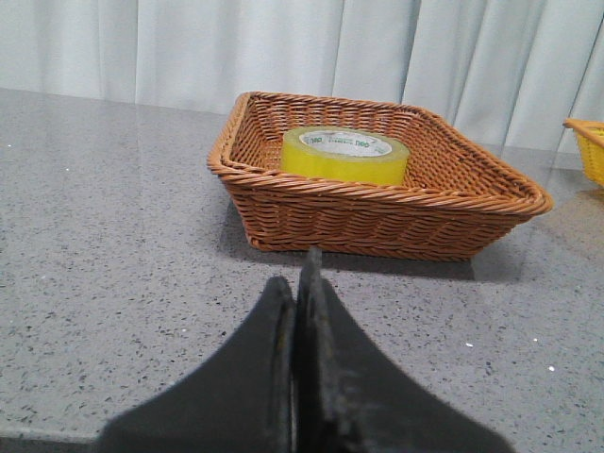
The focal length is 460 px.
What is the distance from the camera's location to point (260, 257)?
13.00 inches

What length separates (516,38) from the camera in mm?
740

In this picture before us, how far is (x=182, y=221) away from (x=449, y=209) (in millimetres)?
204

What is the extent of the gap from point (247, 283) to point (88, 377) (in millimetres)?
110

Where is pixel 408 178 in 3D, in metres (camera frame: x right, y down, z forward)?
(0.115, -0.029, 0.506)

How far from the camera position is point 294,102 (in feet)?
1.94

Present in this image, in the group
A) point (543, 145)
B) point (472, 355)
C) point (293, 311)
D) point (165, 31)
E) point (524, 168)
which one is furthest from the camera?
point (543, 145)

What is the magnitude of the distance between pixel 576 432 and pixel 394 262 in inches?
6.16

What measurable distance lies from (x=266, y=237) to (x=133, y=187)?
16.7cm

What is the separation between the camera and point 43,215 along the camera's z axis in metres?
0.35

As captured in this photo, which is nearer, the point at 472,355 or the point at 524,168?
the point at 472,355

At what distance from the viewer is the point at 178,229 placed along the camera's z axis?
0.36m

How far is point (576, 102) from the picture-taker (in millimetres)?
771

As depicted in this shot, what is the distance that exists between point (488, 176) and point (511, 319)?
5.52 inches

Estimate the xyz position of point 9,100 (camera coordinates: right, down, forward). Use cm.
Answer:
(-43.2, -15.5, 68.8)

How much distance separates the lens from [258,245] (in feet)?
1.10

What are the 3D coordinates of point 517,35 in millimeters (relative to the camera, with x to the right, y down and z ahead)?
(340, -269, 738)

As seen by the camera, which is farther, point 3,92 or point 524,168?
point 3,92

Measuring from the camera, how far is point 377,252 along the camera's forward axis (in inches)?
13.47

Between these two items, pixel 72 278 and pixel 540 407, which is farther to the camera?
pixel 72 278

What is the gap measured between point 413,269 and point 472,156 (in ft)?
0.50

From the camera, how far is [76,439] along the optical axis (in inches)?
7.16

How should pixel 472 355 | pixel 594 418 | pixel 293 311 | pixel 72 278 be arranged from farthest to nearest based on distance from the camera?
pixel 72 278 > pixel 472 355 > pixel 594 418 > pixel 293 311
